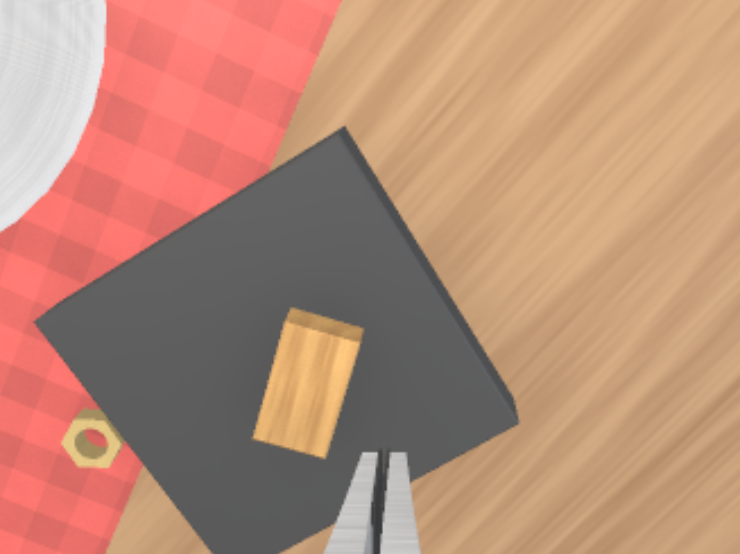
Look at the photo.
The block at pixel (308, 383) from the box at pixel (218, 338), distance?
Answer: 3.8cm.
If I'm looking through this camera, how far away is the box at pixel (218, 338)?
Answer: 31.6cm.
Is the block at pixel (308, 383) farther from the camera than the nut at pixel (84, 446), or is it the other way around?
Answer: The nut.
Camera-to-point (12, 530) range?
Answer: 36.9cm.
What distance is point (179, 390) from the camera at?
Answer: 32.2cm.
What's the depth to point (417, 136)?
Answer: 31.9cm.
